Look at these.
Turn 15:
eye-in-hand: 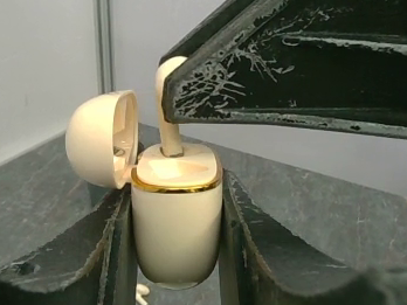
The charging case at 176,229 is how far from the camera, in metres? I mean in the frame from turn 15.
0.104
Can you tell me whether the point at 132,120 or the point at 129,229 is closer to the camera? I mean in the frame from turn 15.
point at 129,229
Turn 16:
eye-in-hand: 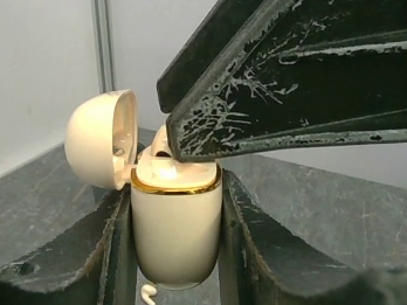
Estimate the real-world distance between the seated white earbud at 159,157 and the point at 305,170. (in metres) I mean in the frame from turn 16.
0.721
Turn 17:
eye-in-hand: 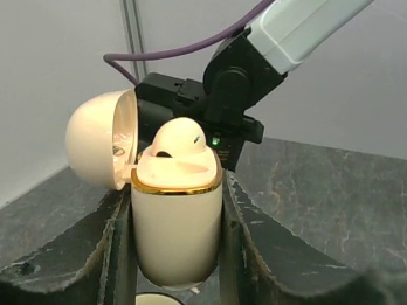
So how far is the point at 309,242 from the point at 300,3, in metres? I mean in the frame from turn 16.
0.562
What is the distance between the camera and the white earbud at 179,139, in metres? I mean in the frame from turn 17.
0.122
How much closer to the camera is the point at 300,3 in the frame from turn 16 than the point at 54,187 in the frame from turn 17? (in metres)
0.703
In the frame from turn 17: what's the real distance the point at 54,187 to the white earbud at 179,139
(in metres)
0.743
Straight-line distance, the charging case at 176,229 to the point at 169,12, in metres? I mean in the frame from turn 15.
0.838
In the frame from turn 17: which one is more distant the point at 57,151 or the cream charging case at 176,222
point at 57,151
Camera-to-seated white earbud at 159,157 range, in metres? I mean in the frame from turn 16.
0.122
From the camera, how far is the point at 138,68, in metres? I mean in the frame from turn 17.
1.043
